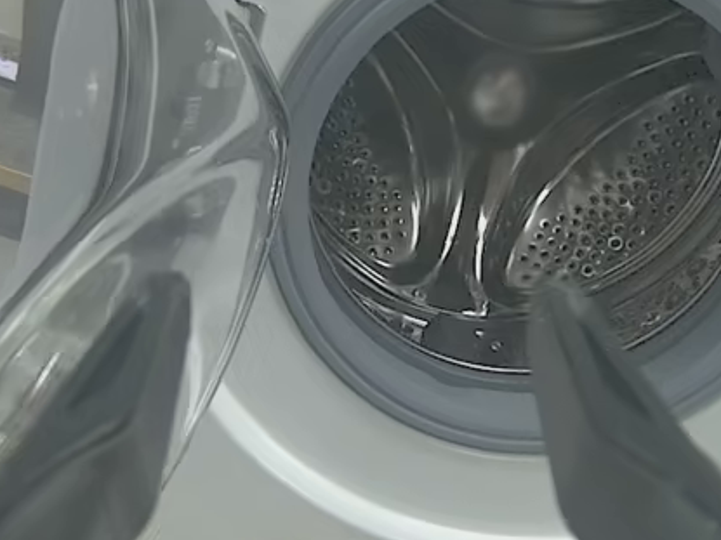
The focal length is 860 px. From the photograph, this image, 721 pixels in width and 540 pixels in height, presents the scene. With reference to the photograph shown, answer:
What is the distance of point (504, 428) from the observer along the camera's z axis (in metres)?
0.582

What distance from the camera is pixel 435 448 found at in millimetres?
596

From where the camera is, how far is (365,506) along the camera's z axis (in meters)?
0.609

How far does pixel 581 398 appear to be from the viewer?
9.0 cm

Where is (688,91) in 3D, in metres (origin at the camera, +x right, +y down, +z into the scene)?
(0.309, -0.169, 0.792)

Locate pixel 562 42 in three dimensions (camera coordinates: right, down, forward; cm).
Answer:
(18.6, -21.1, 77.9)

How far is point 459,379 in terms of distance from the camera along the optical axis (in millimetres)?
579

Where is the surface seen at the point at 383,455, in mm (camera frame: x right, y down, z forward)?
(15, 127, 600)

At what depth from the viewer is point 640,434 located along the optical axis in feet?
0.274

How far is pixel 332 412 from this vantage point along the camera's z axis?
0.589 meters

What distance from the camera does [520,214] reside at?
85.4 cm

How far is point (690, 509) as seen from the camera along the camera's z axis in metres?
0.076
